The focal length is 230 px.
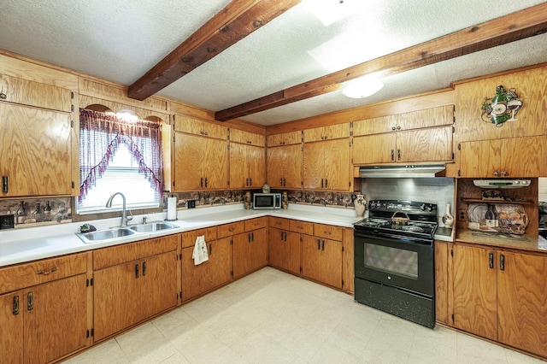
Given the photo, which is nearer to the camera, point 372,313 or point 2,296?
point 2,296

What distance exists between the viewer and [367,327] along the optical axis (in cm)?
229

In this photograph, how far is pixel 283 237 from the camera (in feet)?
11.7

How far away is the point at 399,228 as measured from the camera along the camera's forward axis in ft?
8.36

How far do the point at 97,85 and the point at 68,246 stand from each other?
62.6 inches

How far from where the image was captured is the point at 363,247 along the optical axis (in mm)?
2711

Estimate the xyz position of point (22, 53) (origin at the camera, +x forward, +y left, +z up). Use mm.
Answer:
(1831, 2041, 1047)

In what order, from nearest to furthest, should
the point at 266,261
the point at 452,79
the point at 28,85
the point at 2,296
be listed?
the point at 2,296
the point at 28,85
the point at 452,79
the point at 266,261

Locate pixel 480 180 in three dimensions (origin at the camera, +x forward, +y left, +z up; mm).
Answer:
(2322, -2139, 13)

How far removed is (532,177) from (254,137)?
3.47 meters

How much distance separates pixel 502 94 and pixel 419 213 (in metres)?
1.46

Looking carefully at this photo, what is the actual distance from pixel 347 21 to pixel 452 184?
92.8 inches

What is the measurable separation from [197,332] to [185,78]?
2.54m

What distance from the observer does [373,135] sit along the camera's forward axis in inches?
119

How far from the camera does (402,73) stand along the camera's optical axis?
216 centimetres

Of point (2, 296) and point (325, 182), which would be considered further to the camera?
point (325, 182)

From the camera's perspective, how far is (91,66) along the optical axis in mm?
2053

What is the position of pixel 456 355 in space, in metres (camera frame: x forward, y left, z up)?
(1.93, -1.57, -1.48)

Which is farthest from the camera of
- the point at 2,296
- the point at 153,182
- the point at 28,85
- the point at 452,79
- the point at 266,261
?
the point at 266,261

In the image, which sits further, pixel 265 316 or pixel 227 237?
pixel 227 237

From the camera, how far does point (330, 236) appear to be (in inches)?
121

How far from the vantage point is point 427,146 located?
104 inches

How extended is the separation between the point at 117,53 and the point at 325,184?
2881mm
